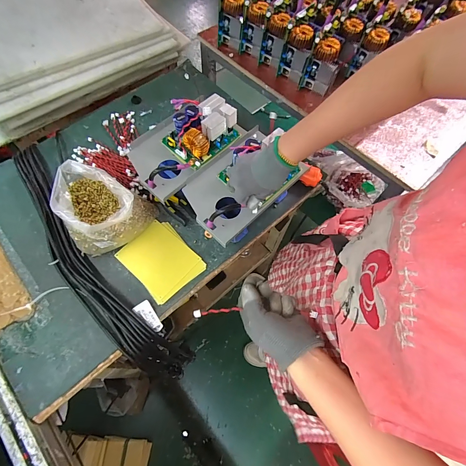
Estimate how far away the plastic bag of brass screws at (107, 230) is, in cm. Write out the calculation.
Edge pixels: (57, 169), (145, 230)
Physical span ≈ 22.5 cm
Apparent span = sqrt((145 - 57)^2 + (230 - 169)^2) = 107 px
Focal length ≈ 280 px
Distance = focal length * physical span / apparent span = 280 * 22.5 / 107 = 58.9 cm
